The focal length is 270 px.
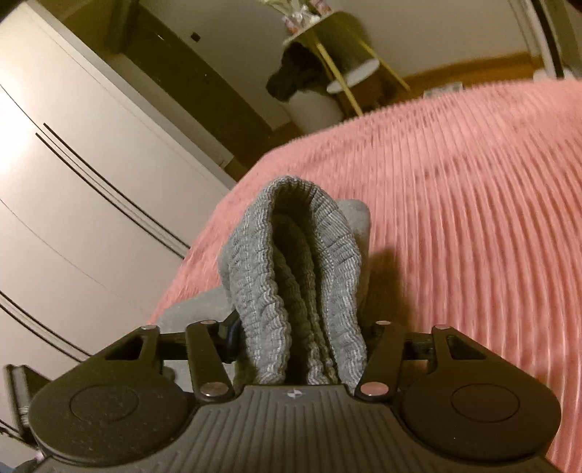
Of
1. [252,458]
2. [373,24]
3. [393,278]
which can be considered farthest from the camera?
[373,24]

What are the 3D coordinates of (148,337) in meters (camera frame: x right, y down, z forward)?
(-0.046, 0.028, 0.073)

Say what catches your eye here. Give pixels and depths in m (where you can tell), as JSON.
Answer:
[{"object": "pink bedspread", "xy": [454, 203], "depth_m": 0.215}, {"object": "ribbed waistband", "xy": [291, 254]}]

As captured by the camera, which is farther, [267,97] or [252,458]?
[267,97]

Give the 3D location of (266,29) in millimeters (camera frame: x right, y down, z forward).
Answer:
(-212, -1517, 1449)

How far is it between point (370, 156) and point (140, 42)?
282.1 centimetres

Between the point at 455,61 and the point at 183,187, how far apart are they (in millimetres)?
1698

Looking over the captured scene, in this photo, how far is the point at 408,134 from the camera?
0.313 m

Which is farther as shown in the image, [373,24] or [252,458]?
[373,24]

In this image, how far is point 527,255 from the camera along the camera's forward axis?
145 millimetres

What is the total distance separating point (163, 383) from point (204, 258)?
500mm

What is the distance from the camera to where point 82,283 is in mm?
1014

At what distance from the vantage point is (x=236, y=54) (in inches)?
70.30

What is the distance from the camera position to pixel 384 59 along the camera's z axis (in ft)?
4.314

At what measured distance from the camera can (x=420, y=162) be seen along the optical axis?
27.2 cm

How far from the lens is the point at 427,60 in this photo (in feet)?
3.903

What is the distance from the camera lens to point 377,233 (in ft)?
0.864

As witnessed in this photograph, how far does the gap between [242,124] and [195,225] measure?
1625 mm
